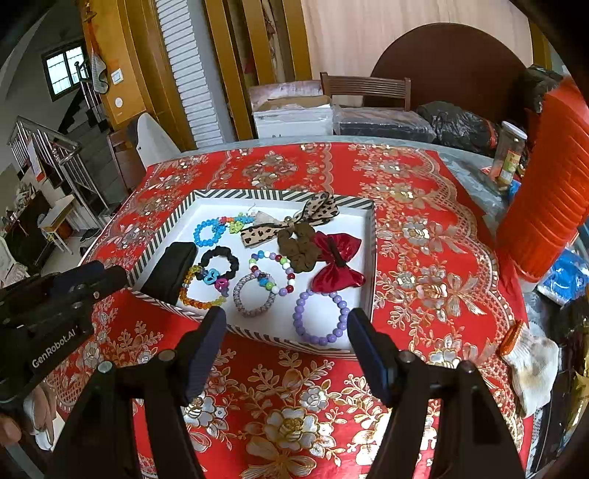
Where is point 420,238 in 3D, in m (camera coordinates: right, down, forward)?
(0.208, -0.022, 0.300)

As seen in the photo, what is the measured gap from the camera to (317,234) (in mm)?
318

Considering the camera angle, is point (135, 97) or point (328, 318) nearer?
point (328, 318)

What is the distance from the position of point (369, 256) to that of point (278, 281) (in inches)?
4.79

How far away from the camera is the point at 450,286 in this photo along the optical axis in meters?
0.24

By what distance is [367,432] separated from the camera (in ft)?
0.51

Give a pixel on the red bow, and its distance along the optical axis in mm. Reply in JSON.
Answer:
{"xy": [337, 267], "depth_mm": 259}

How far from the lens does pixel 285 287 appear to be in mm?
274

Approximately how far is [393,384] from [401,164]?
1.666 ft

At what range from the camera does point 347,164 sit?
1.501 ft

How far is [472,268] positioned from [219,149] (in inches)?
27.92

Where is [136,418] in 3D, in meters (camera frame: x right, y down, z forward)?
(-0.183, 0.206, 0.175)

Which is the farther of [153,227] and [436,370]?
[153,227]

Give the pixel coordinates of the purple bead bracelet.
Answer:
[320,317]

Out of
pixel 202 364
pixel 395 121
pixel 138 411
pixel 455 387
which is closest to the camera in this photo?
pixel 455 387

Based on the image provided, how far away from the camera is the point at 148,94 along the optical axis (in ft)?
2.61

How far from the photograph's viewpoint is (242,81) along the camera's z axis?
2.881 feet

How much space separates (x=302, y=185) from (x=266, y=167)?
12.5 centimetres

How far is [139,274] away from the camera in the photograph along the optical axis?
29.8 centimetres
